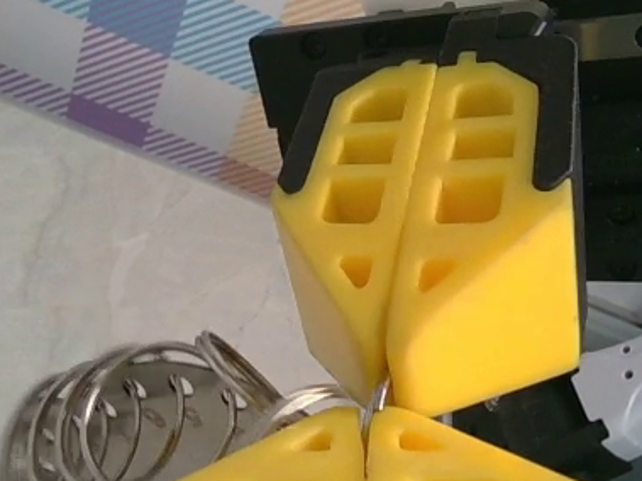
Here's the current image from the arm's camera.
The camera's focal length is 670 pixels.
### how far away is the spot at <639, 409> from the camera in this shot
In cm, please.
42.3

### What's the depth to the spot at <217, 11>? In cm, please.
64.0

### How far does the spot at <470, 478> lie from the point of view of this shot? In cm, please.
7.2

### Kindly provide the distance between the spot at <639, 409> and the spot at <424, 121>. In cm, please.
38.2

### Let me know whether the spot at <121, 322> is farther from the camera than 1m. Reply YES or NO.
NO.

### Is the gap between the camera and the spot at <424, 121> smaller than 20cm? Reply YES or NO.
YES.

